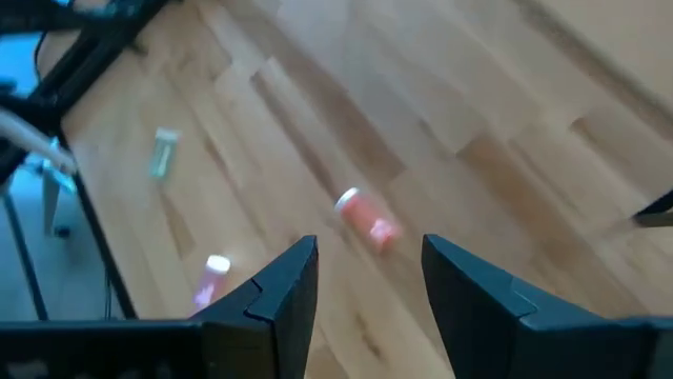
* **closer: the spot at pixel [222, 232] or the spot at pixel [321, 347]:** The spot at pixel [321, 347].
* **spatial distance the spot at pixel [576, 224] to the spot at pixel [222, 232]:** 37.9 centimetres.
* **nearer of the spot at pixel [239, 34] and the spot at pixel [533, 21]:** The spot at pixel [533, 21].
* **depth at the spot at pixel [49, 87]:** 56.8 centimetres.
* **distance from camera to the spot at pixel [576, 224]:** 30.0 centimetres.
